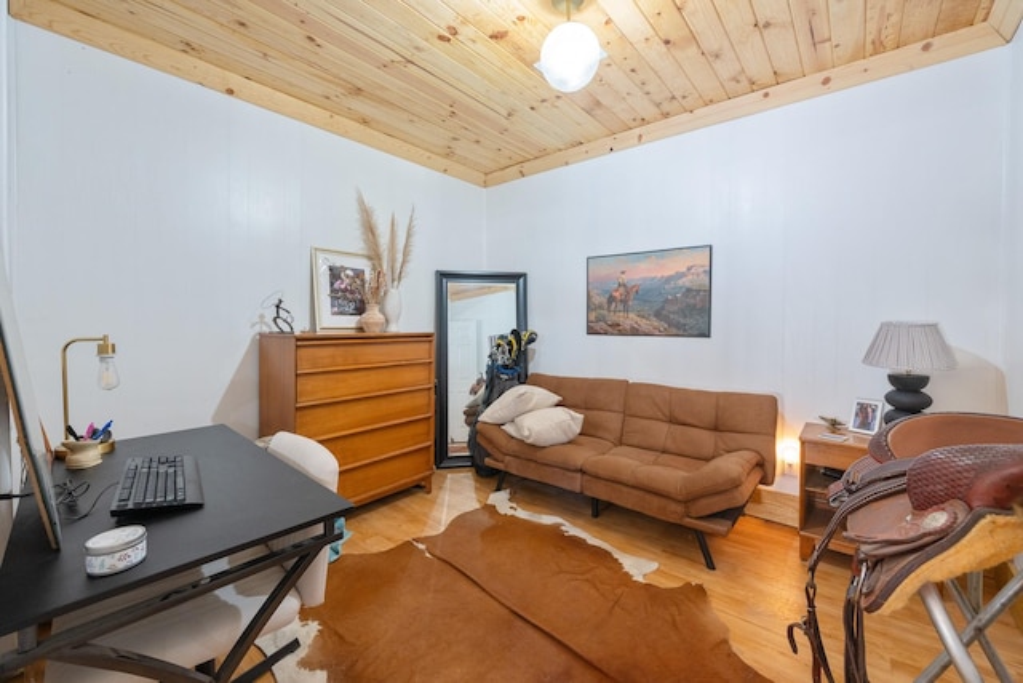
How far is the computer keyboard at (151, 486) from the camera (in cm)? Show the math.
Opposite edges: (110, 507), (203, 496)
True span ≈ 27.1 cm
Apparent span = sqrt((203 - 110)^2 + (507 - 496)^2) = 94 px
Focal length ≈ 410 px
Depth = focal length * true span / apparent span = 410 * 27.1 / 94 = 118.2 cm
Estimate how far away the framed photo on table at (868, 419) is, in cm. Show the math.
Opposite edges: (866, 399), (866, 434)
True span ≈ 19.1 cm
Apparent span = 434 - 399 = 35 px
Depth = focal length * true span / apparent span = 410 * 19.1 / 35 = 223.7 cm
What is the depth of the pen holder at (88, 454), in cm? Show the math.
Opposite edges: (55, 449), (111, 451)
True span ≈ 19.3 cm
Apparent span = sqrt((111 - 55)^2 + (451 - 449)^2) = 56 px
Depth = focal length * true span / apparent span = 410 * 19.3 / 56 = 141.3 cm
